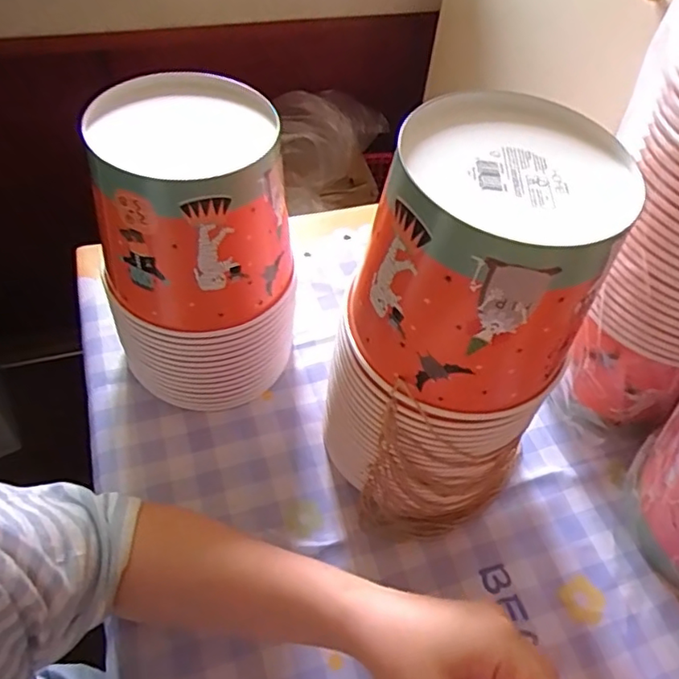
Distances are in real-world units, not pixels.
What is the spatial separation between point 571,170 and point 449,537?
30.6 cm

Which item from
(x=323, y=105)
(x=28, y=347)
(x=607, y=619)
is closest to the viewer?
(x=607, y=619)

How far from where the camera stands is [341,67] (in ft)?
3.39

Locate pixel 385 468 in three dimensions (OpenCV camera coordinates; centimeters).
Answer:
(3.5, 9.8, 44.5)

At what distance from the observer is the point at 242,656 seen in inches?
16.66

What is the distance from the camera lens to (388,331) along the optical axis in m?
0.35

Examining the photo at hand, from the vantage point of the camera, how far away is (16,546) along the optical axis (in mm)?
308

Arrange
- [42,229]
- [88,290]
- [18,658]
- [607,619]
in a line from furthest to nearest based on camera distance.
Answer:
1. [42,229]
2. [88,290]
3. [607,619]
4. [18,658]

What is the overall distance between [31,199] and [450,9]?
0.84 meters

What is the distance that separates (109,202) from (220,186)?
0.08m

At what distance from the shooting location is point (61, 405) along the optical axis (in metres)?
1.42

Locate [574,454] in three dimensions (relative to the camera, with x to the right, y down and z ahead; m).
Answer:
(0.220, 0.108, 0.547)

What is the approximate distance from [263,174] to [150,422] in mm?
261

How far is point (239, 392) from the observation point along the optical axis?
0.54 metres

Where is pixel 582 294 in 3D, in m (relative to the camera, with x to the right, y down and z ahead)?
(0.129, -0.024, 0.310)

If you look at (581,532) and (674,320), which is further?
(581,532)

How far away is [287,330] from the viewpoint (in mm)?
525

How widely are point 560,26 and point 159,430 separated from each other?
3.532ft

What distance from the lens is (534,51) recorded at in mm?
1179

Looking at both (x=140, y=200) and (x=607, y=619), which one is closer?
(x=140, y=200)

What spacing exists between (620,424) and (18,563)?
1.637 feet

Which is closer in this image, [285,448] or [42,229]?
[285,448]

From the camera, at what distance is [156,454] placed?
507 mm
